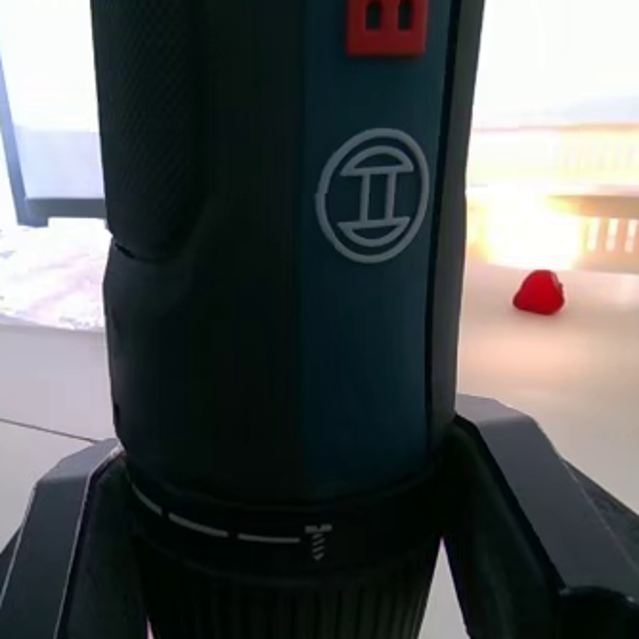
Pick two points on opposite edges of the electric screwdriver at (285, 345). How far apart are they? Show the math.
Real size ≈ 3.7 cm
Endpoints: (110, 345), (456, 345)
Size in pixels = 456 − 110 = 346 px
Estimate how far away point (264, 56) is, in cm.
6.1
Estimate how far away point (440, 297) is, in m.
0.074
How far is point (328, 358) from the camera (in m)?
0.070
